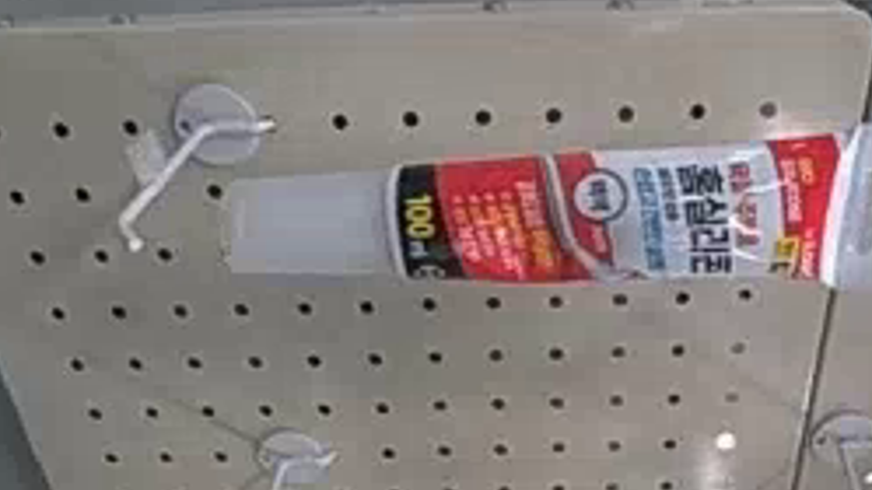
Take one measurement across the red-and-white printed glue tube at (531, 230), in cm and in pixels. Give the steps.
True size ≈ 19.4 cm
Opposite edges: (228, 254), (864, 205)
Apparent size = √((864 − 228)² + (254 − 205)²) = 638 px
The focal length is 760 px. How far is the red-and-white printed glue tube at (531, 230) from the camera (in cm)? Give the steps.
Distance = focal length × true size ÷ apparent size = 760 × 19.4 ÷ 638 = 23.1 cm
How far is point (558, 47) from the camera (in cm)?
29.6
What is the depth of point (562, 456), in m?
0.392
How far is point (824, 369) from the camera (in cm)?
37.0
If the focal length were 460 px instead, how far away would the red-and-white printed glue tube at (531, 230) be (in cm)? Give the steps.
Distance = focal length × true size ÷ apparent size = 460 × 19.4 ÷ 638 = 14.0 cm
